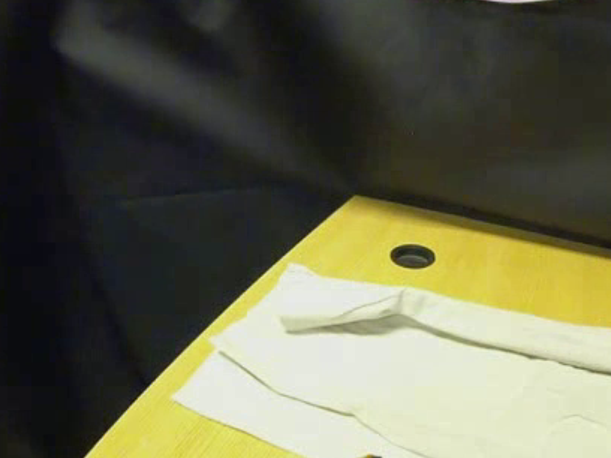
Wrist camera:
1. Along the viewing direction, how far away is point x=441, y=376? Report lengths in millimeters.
Around 381 mm.
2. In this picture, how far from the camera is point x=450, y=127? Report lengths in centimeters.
About 55.1 cm from the camera.
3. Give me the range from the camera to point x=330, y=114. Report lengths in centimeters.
Point x=330, y=114 sits about 61.4 cm away.
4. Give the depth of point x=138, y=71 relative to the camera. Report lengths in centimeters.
Roughly 60.3 cm from the viewpoint.
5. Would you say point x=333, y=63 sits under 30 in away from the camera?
yes
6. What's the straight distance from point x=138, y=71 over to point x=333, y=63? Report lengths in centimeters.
It's about 27.1 cm.
